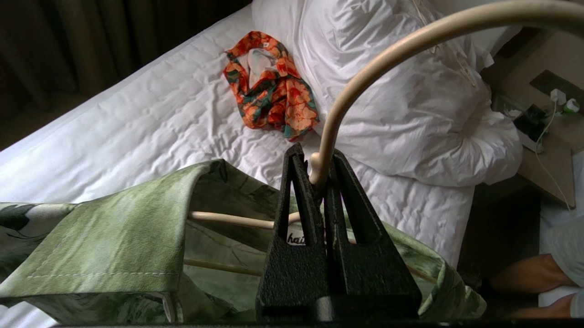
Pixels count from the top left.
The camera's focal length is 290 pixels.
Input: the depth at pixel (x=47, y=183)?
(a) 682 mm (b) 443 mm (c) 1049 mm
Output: (a)
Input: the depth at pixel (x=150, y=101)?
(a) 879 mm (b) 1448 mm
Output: (a)
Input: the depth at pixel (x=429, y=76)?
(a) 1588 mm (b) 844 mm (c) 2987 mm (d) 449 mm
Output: (b)
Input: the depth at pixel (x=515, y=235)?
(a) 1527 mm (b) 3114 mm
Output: (a)
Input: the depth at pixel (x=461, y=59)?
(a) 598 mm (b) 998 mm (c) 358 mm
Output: (b)
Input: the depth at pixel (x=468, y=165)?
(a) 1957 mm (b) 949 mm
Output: (b)
